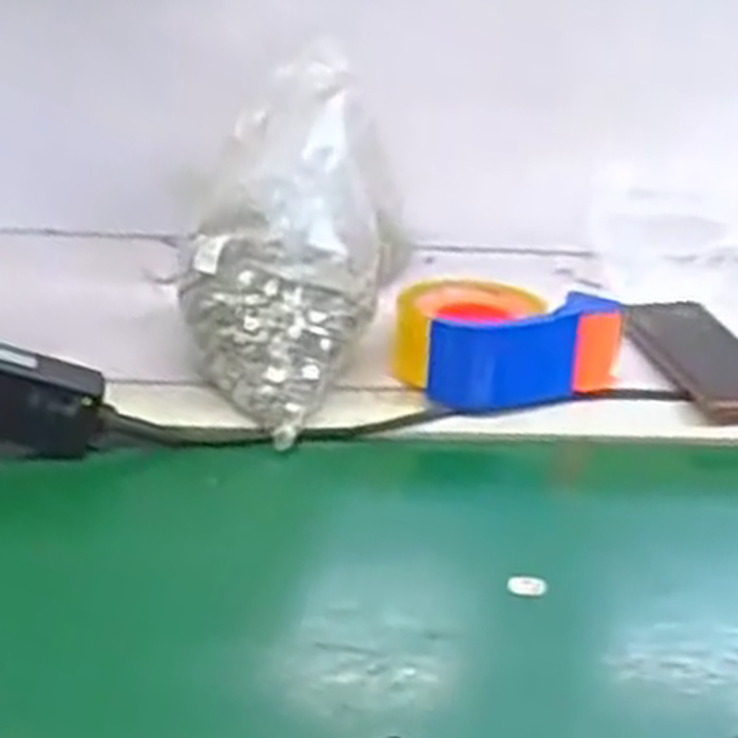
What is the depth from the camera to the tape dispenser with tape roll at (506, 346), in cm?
87.0
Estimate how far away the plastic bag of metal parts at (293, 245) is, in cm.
78.9
